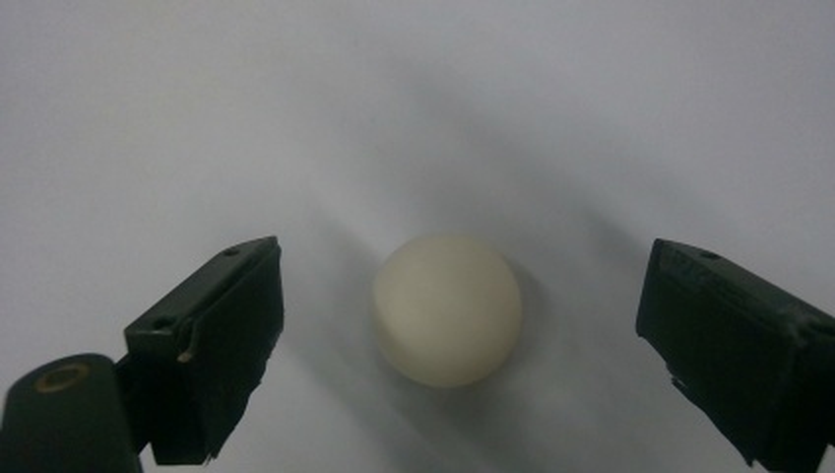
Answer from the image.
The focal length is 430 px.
<question>Give me the width of the small cream round ball near <448, 308>, please. In cm, please. Digits only.</question>
<answer>3.8</answer>
<question>How far away from the viewer does the small cream round ball near <448, 308> sit (cm)? Digits only.</question>
<answer>10.3</answer>
